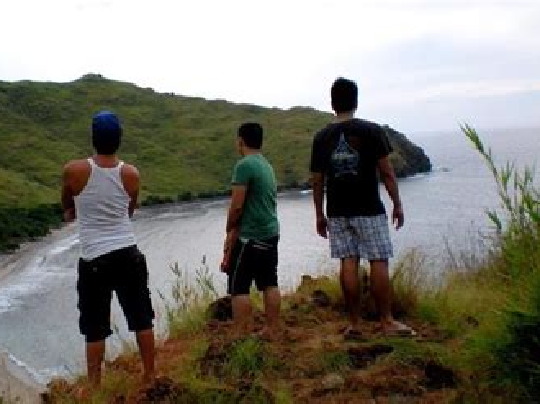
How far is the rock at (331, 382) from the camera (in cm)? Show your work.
Endpoints: (321, 381), (344, 381)
Actual size ~ 16.4 cm
Apparent size = 344 - 321 = 23 px
Focal length ~ 790 px
Depth = focal length * actual size / apparent size = 790 * 16.4 / 23 = 563.3 cm
